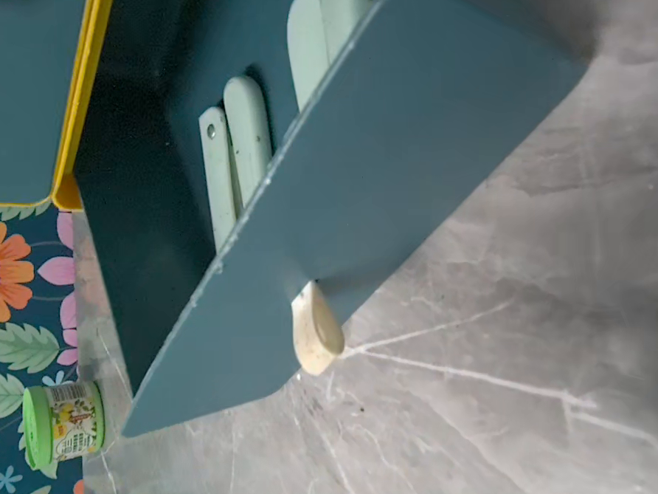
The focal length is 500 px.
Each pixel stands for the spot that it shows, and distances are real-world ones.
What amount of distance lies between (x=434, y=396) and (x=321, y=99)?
0.334 ft

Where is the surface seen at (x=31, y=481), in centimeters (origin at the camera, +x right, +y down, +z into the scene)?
(-34.1, 25.4, 57.4)

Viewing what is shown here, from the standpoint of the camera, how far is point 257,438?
0.24 meters

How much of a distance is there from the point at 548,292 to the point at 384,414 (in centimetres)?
7.5

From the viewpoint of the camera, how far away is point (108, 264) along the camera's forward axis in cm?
22.5

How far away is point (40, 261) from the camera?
0.59 metres

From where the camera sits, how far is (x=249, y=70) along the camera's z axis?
0.23 metres

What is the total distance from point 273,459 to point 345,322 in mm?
85

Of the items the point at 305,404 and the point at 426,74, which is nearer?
the point at 426,74

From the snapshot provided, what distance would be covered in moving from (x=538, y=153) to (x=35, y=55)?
0.545 feet

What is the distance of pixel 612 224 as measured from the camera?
0.384ft

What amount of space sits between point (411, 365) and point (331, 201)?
7.1 cm

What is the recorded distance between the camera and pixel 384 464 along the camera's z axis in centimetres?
17.4

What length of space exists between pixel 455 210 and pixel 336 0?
2.95 inches

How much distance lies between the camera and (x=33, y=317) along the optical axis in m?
0.58

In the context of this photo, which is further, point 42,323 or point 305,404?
point 42,323

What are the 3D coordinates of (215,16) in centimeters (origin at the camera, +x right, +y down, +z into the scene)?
(-5.5, -10.5, 25.9)

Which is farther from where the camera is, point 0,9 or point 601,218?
point 0,9

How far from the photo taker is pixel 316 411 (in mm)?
206

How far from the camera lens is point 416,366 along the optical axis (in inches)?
6.45

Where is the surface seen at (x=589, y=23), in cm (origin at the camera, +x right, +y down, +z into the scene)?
(6.5, -5.1, 12.3)

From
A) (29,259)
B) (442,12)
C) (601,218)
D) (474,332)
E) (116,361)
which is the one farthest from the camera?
(29,259)

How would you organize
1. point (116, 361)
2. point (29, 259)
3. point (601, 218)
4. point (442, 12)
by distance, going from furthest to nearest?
point (29, 259)
point (116, 361)
point (601, 218)
point (442, 12)
